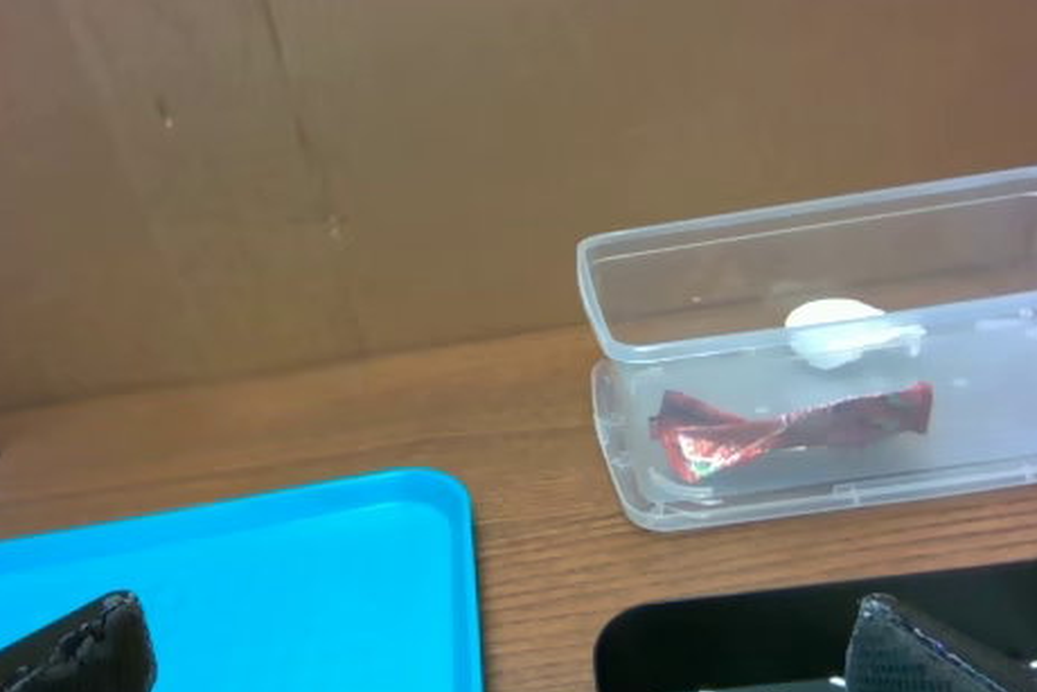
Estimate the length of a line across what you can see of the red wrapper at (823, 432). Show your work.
Real size ≈ 13.3 cm
Endpoints: (652, 439), (925, 429)
Apparent size = √((925 - 652)² + (439 - 429)²) = 273 px
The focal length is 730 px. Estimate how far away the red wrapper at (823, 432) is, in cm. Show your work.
Distance from the camera = focal length · real size / apparent size = 730 · 13.3 / 273 = 35.6 cm
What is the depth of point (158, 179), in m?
0.58
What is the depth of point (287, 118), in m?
0.56
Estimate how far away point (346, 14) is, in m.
0.53
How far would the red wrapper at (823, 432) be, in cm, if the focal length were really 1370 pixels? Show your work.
Distance from the camera = focal length · real size / apparent size = 1370 · 13.3 / 273 = 66.7 cm
